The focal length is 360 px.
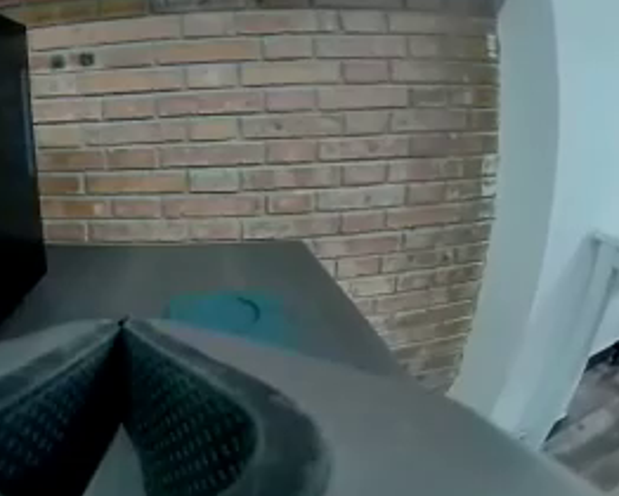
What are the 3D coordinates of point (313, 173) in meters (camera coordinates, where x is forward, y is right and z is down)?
(0.867, 0.013, -0.169)

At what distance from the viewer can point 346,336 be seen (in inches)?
22.83

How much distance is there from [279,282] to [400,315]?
1.706 ft

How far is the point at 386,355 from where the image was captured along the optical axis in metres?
0.55

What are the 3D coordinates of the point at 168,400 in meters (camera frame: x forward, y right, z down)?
(0.089, -0.032, 0.040)

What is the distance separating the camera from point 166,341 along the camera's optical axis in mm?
96

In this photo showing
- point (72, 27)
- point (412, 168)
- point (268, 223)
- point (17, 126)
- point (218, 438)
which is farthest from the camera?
point (412, 168)

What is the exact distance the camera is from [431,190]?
0.99m

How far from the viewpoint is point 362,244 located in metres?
0.98

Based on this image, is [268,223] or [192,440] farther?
[268,223]

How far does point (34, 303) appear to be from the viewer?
49.6 centimetres

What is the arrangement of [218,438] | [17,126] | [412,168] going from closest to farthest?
1. [218,438]
2. [17,126]
3. [412,168]

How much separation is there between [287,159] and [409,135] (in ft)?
1.05

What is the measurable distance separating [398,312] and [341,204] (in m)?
0.38

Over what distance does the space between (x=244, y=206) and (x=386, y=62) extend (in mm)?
480

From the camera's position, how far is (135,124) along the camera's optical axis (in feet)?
2.25

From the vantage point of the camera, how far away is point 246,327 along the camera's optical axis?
1.477 ft

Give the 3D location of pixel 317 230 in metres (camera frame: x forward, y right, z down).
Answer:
(0.924, 0.020, -0.042)

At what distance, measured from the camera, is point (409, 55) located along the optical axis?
2.793ft

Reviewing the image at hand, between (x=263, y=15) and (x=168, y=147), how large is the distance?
1.218 ft

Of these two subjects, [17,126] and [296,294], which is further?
[296,294]

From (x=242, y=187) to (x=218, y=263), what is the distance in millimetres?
187

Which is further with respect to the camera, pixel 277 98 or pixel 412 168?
pixel 412 168
